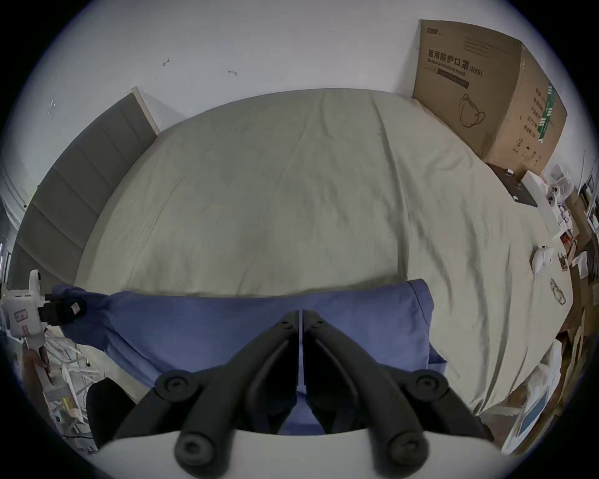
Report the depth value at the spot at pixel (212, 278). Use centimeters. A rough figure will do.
23 cm
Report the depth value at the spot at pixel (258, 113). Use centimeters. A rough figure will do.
52 cm
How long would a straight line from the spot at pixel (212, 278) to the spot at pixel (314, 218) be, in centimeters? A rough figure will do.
17 cm
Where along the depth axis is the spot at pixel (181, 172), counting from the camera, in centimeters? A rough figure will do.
39 cm
